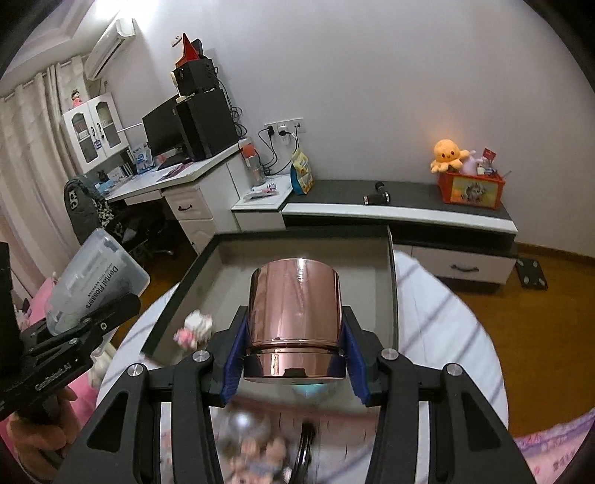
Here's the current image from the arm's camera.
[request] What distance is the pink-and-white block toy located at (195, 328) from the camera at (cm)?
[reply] Maybe 27 cm.
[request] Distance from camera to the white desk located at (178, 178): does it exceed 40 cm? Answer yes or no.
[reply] Yes
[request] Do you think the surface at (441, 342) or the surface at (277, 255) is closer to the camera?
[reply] The nearer one is the surface at (441, 342).
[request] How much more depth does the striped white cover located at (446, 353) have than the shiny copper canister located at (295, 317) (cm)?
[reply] 10 cm.
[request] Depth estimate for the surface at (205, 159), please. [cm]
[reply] 111 cm, roughly.
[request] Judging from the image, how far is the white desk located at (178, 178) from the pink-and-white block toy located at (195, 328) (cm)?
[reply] It comes to 96 cm.
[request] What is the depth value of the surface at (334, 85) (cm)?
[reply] 91 cm from the camera.
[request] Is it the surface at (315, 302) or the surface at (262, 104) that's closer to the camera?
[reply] The surface at (315, 302), it seems.
